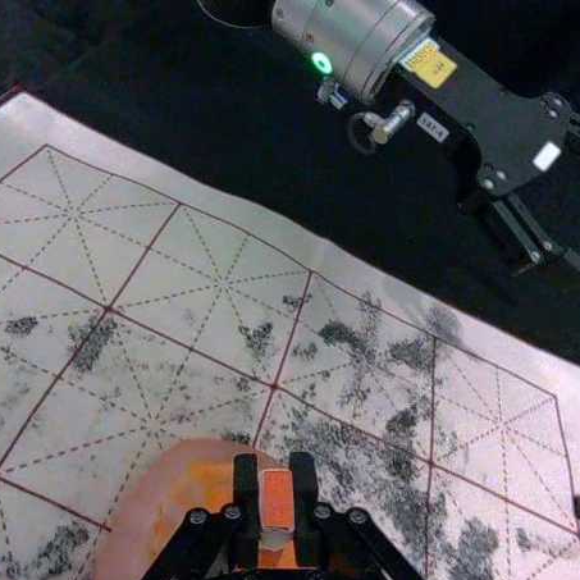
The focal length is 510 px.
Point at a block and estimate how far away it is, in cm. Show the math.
Location: (278, 498)
Edge pixels: (276, 469), (279, 549)
Size in the image = √((279 − 276)² + (549 − 469)²) = 80 px
Actual size ≈ 2.4 cm
Distance = focal length × actual size / size in the image = 510 × 2.4 / 80 = 15.3 cm
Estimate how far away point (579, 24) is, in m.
0.677
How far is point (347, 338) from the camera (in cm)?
31.8
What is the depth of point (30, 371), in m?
0.234
